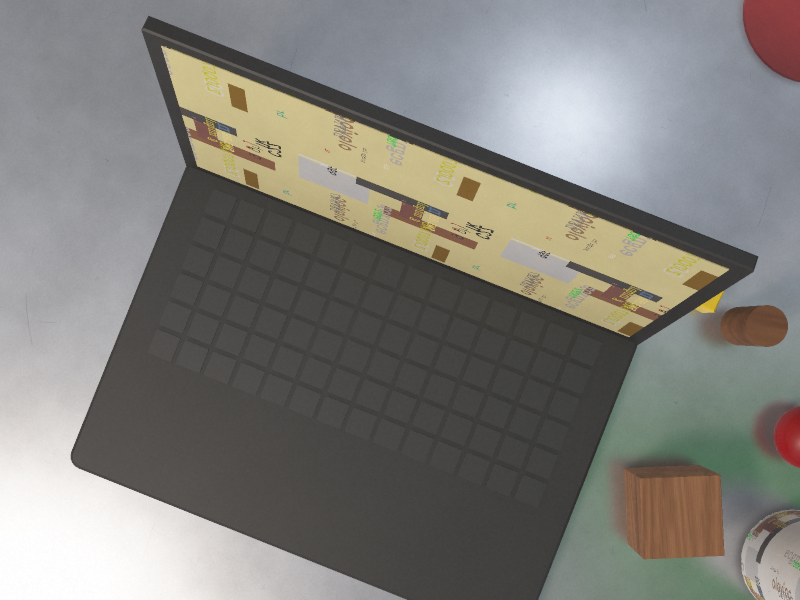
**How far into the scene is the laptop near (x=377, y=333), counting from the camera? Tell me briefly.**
About 69.3 cm.

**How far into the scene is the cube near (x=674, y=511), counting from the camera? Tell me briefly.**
About 65.5 cm.

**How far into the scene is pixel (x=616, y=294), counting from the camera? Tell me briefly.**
About 61.7 cm.

